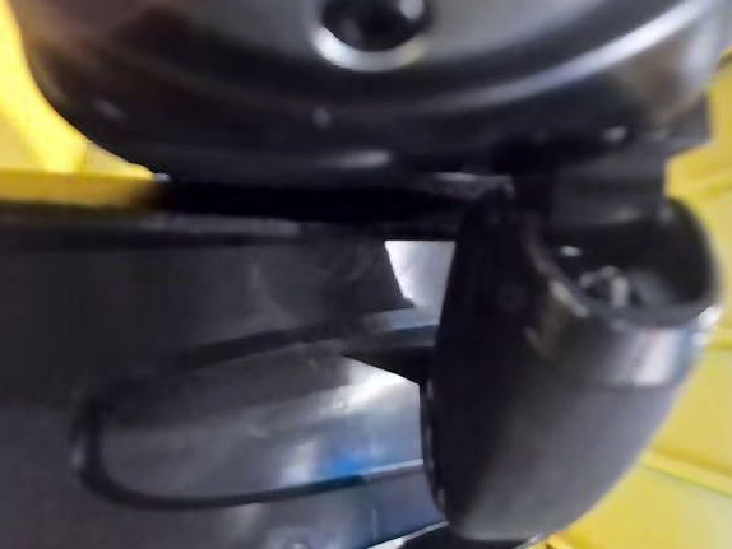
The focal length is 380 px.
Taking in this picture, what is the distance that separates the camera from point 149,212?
0.063m

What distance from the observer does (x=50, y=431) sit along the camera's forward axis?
0.076m

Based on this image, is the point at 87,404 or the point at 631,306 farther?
the point at 87,404

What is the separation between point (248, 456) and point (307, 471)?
0.019 metres

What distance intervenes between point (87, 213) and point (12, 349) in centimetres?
3.8

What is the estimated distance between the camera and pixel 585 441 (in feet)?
0.198

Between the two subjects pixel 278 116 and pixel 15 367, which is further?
pixel 15 367

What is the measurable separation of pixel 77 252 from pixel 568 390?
0.082 meters

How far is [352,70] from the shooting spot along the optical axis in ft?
0.157

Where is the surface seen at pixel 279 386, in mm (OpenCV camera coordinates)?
(-23, 29, 99)

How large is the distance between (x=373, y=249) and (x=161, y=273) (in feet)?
0.137

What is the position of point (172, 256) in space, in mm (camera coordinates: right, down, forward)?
(-35, -3, 69)

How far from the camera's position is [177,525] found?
0.320 feet

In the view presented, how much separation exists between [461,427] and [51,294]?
0.081 m

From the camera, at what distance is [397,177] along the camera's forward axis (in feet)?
0.206

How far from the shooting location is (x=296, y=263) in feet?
0.260

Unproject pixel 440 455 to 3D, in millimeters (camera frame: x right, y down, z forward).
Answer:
(16, 39, 81)

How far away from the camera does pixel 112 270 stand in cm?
6.8

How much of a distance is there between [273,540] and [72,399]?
0.069 metres

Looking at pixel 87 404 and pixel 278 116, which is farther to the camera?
pixel 87 404

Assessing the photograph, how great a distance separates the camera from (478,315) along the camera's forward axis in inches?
2.49
